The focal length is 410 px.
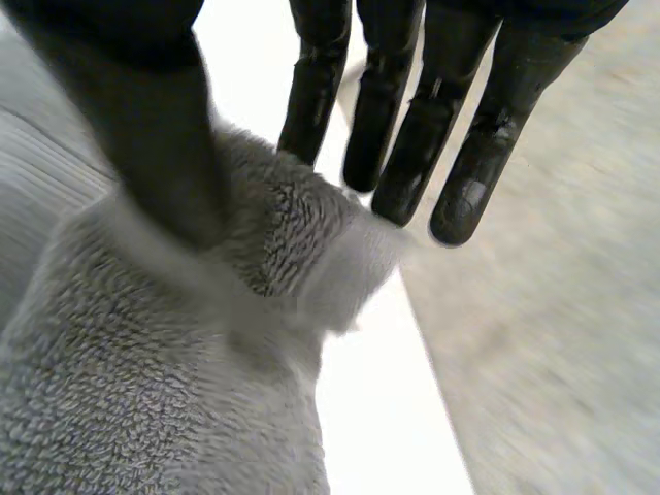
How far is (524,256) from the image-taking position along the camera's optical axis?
56.7cm

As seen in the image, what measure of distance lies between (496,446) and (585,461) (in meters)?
0.10

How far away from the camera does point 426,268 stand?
2.107 ft

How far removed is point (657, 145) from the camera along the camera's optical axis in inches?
20.30

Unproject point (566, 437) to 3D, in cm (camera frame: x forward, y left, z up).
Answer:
(48.3, -28.9, -23.3)

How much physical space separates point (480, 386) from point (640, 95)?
0.45m

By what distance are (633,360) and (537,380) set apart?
10.7cm

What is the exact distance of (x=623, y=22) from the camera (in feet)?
1.90

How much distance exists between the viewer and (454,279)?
24.14 inches

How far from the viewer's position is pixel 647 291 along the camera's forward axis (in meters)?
0.48

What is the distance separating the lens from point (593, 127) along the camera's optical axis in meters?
0.56

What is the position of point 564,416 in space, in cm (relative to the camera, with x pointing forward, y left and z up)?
(49.0, -29.0, -21.0)

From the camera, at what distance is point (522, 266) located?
1.854ft

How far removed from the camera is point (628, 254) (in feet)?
1.64

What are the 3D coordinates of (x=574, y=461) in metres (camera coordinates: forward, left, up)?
(0.473, -0.292, -0.256)

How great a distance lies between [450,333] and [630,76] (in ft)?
1.43

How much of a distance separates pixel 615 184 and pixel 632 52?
0.20 m

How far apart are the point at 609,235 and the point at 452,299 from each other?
0.718ft
